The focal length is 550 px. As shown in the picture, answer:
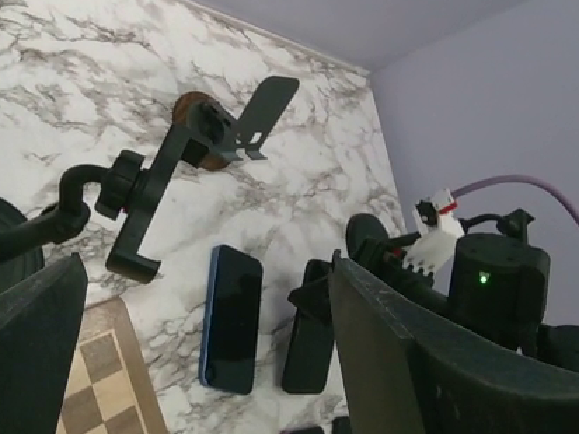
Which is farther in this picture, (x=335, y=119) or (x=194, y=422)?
(x=335, y=119)

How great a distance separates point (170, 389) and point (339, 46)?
2.079 feet

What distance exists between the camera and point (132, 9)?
0.576 m

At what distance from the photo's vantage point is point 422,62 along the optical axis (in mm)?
994

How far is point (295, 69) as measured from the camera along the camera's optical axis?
817mm

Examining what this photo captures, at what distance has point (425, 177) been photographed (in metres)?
0.990

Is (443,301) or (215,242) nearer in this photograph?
(443,301)

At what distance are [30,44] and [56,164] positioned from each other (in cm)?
11.3

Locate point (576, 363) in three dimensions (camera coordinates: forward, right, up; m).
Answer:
(0.434, 0.212, -0.109)

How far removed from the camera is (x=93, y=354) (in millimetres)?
411

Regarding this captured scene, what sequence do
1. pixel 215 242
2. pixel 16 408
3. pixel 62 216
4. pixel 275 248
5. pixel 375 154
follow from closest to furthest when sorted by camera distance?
pixel 16 408 < pixel 62 216 < pixel 215 242 < pixel 275 248 < pixel 375 154

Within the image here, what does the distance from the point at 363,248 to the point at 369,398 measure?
420 mm

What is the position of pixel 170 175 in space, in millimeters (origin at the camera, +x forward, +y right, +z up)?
(253, -56, 19)

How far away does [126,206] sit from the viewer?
0.247 m

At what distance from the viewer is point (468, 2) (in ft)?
2.813

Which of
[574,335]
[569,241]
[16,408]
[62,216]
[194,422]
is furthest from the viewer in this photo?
[569,241]

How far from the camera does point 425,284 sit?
0.546 metres

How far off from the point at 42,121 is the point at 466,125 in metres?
0.713

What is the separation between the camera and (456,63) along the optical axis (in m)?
0.959

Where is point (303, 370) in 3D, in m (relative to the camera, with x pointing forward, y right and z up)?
(0.591, 0.014, -0.162)

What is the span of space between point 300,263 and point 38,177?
356 millimetres

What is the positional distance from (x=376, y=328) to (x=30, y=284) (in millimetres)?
74

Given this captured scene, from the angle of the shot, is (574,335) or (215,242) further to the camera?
(215,242)
